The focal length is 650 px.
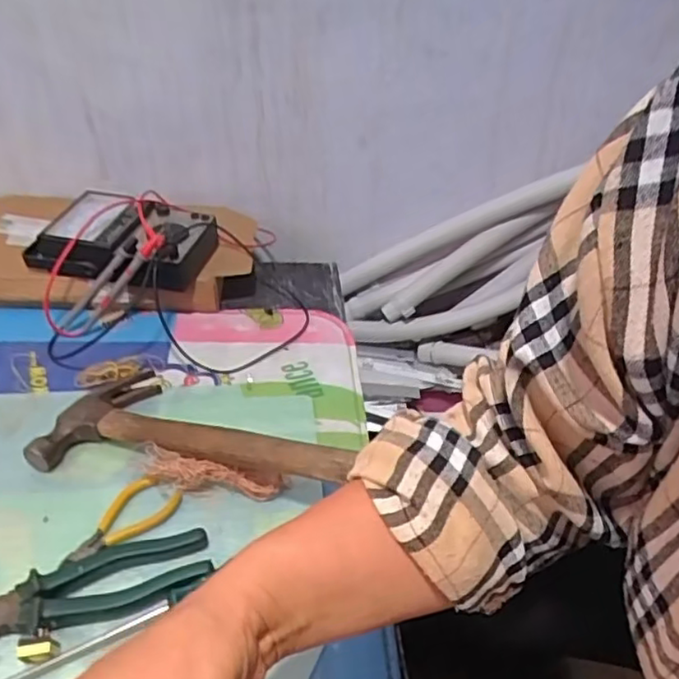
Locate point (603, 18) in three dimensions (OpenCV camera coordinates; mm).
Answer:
(336, -407, 834)

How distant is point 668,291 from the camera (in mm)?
239

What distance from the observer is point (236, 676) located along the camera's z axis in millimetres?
266

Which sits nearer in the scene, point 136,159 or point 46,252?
point 46,252

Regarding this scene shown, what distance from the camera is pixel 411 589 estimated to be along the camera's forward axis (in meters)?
0.324

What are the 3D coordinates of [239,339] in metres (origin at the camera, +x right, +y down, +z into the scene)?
(-0.110, 0.001, 0.736)

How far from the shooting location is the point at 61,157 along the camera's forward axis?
827mm

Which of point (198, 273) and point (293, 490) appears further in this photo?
point (198, 273)

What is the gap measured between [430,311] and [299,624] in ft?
2.264

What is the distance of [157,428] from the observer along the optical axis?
22.72 inches

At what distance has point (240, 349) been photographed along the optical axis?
71.9 centimetres

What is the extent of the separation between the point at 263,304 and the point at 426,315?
10.63 inches

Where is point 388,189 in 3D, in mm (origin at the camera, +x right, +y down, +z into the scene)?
(72, -216, 956)

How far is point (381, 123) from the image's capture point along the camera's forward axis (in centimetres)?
86.7

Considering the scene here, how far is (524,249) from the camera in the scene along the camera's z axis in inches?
36.19

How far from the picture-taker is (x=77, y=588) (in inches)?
19.35

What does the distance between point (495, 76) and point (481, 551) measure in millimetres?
739

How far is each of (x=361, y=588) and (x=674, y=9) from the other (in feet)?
2.800

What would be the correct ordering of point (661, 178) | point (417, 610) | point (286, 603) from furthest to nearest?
point (417, 610)
point (286, 603)
point (661, 178)

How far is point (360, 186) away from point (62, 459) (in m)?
0.543

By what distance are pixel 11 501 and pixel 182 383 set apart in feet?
0.621

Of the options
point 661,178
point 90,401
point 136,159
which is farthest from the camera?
point 136,159

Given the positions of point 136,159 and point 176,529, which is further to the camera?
point 136,159
